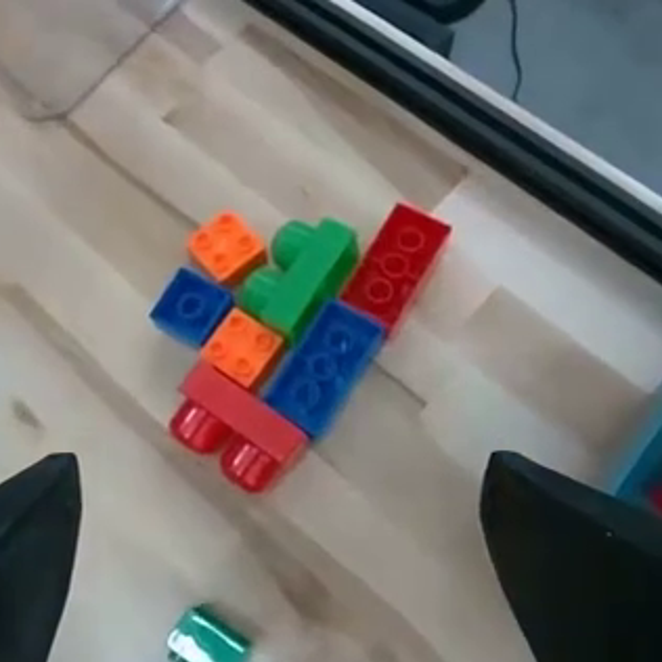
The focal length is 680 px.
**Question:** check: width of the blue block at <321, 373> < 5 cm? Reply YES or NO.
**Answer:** YES

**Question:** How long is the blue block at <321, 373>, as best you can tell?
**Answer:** 6.3 cm

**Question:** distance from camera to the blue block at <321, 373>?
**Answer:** 33.5 cm

